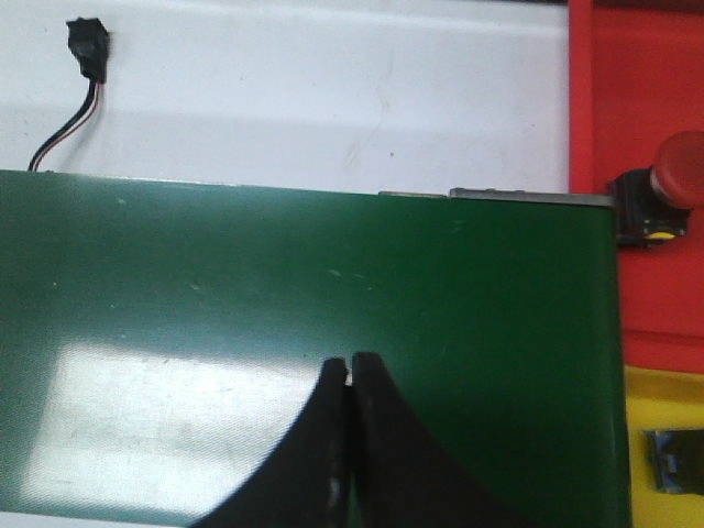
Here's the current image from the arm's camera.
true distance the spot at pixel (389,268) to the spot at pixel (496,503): 18.1 centimeters
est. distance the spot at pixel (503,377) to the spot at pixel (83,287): 18.8 centimeters
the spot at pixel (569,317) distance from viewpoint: 23.6 centimeters
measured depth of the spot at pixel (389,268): 24.4 centimeters
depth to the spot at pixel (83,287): 24.4 centimeters
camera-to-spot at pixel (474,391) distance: 22.9 centimeters
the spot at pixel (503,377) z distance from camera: 23.0 centimeters
